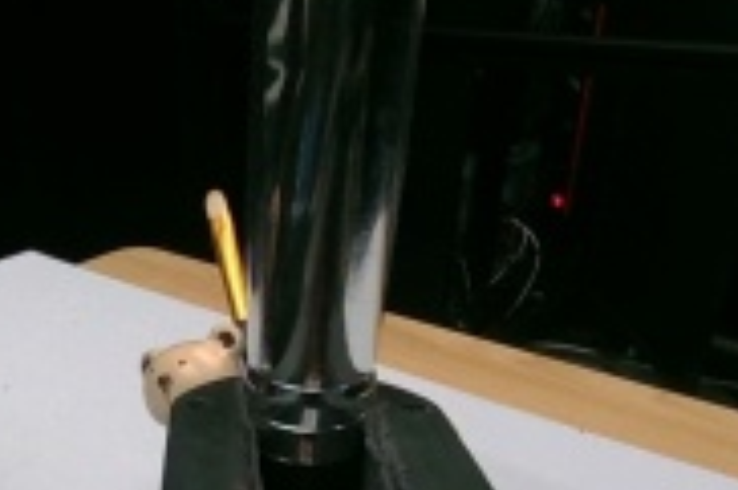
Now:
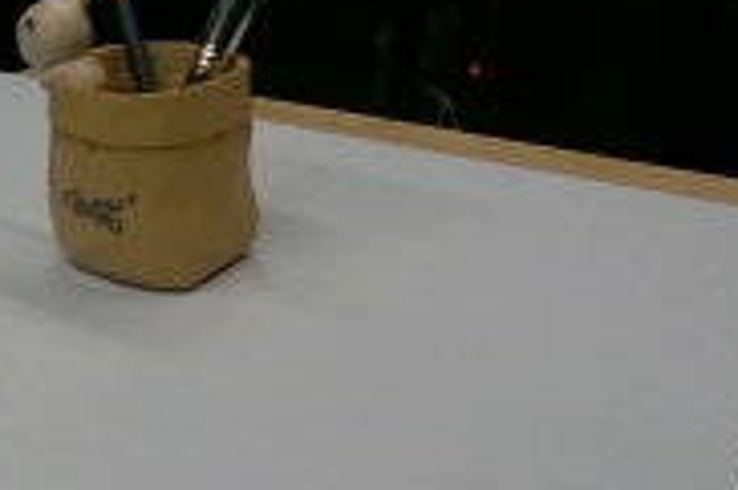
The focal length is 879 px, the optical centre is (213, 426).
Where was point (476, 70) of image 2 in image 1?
[559, 201]
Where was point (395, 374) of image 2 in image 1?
out of view
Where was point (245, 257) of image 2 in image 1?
out of view
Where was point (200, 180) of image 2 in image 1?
out of view
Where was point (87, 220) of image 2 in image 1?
out of view
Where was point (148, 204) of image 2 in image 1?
out of view
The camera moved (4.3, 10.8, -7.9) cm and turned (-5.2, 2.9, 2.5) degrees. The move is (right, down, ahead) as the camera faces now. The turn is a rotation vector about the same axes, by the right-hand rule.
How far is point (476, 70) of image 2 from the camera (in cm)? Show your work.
In image 1: (559, 201)
Lens distortion: small
With the camera's turn undone = (559, 201) rotated by (5.2, -2.9, -2.5) degrees = (506, 105)
Disparity in y = 105 - 70 = 35 px
Pixels from centre = 105 - 426 = -321 px
Depth = (focal length · move down - pixels from centre · move ahead) / disparity = (879 · 10.8 - (-321) · (-7.9)) / 35 = (9493.2 - 2535.9) / 35 = 6957.3 / 35 = 198.8 cm
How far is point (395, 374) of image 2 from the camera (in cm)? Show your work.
In image 1: out of view, so can't triangulate
Depth by eye ≈ 28.6 cm
